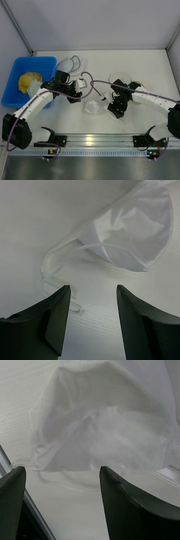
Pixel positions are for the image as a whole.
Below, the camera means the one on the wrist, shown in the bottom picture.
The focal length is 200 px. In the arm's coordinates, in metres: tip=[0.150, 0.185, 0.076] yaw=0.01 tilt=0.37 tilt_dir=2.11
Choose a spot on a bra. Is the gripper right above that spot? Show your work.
Bra: pixel (107, 426)
Spot straight below the gripper: (74, 431)
Gap right in the picture ≈ 0.032 m
Gap up in the picture ≈ 0.008 m
Picture right, in the arm's axes = (cos(yaw), sin(yaw)) = (cos(0.01), sin(0.01)) = (1.000, 0.010)
Picture up, in the arm's axes = (-sin(yaw), cos(yaw)) = (-0.010, 1.000)
Move = gap right × picture right + gap up × picture up = 0.032 × (1.000, 0.010) + 0.008 × (-0.010, 1.000) = (0.032, 0.008) m
Goal = tip + move = (0.150, 0.185) + (0.032, 0.008) = (0.182, 0.193) m
Length of the move = √(0.032² + 0.008²) = 0.033 m
Lined up (within 0.02 m)? 0.033 ≥ 0.02, so no
